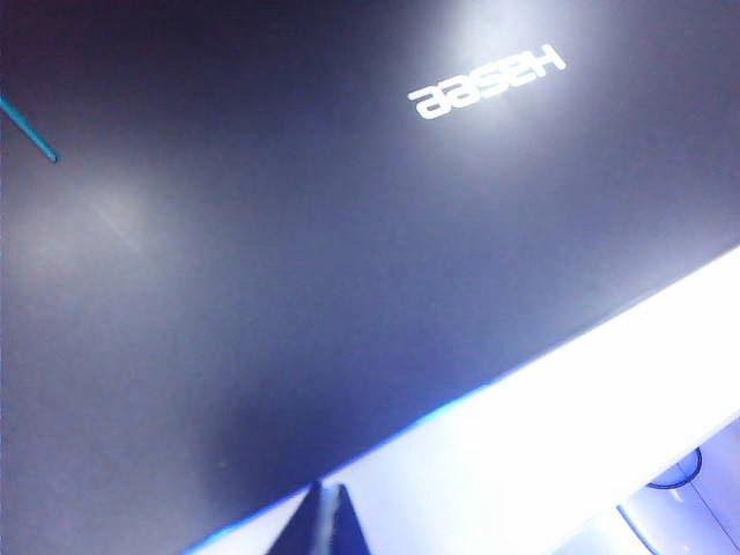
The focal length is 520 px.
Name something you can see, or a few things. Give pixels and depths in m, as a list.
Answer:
- lid (290,231): 0.132 m

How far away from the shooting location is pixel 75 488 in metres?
0.104

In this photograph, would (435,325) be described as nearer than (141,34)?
Yes

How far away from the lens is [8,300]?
4.76 inches

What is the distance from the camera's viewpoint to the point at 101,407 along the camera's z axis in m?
0.112

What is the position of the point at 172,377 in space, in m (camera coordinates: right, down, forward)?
(-0.045, 0.021, 0.115)

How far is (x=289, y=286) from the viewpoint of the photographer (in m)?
0.125

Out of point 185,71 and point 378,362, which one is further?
point 185,71

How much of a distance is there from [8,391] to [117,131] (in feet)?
0.225

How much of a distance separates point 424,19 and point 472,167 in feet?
0.199

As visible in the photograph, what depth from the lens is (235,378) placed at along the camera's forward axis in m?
0.114

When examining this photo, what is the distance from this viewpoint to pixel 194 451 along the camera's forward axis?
0.107 m

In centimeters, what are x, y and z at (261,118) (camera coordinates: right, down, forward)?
(-3.3, -4.5, 14.7)

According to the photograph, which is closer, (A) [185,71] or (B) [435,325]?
(B) [435,325]

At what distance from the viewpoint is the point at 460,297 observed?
0.400ft

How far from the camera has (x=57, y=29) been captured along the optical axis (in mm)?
153

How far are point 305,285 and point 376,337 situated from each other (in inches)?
0.86

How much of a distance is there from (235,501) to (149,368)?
35 mm
